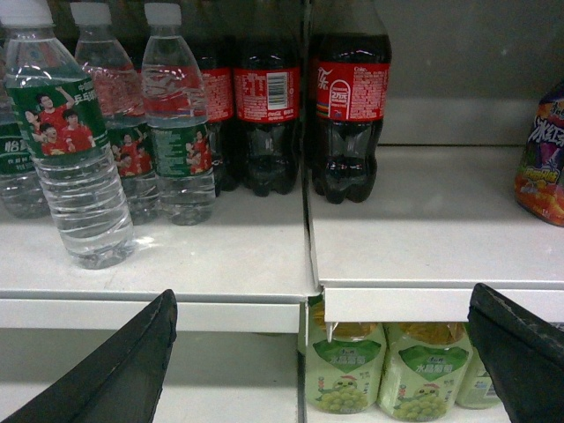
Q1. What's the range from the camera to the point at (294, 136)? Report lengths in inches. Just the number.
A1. 17.4

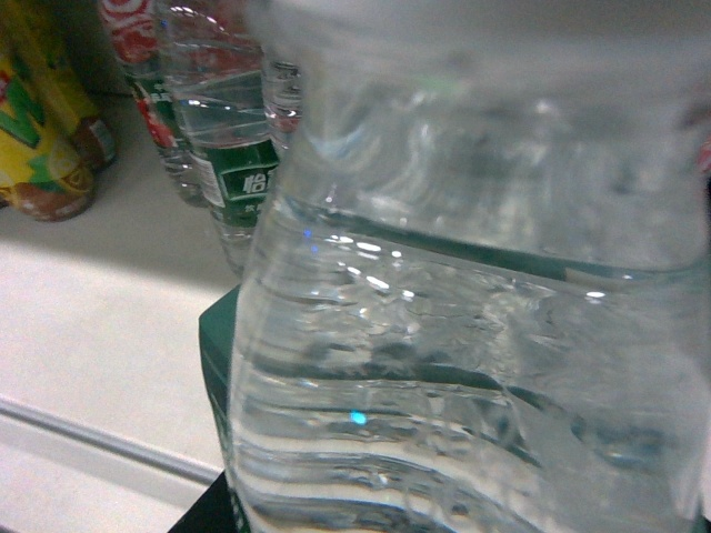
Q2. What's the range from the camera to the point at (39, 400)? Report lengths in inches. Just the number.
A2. 10.3

